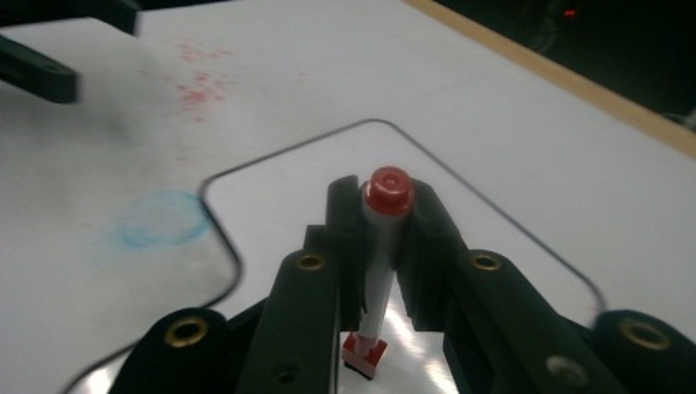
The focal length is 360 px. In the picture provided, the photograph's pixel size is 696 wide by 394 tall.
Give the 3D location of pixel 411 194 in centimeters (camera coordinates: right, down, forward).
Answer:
(1.5, -0.1, 8.6)

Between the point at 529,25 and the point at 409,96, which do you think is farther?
the point at 529,25

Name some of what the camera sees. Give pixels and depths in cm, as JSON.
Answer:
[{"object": "marker", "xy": [381, 247], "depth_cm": 9.1}, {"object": "whiteboard", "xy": [296, 197], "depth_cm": 22.9}]

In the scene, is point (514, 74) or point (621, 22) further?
point (621, 22)

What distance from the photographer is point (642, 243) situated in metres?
0.24

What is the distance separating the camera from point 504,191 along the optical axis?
25.8cm

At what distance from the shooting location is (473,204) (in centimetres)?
24.1

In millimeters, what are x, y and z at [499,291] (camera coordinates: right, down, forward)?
(27, 17, 63)

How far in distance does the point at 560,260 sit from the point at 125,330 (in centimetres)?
24.0

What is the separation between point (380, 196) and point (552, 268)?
0.18 m

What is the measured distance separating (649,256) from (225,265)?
0.868 ft

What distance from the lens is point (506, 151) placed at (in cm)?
28.9

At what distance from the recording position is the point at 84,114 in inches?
10.51

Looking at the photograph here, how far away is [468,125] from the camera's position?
0.31 metres

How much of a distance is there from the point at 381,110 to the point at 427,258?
0.25 metres

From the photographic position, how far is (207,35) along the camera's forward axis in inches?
14.58

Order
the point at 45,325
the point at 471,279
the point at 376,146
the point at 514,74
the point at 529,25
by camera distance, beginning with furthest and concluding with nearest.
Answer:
1. the point at 529,25
2. the point at 514,74
3. the point at 376,146
4. the point at 45,325
5. the point at 471,279

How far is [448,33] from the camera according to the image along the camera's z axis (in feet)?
1.45
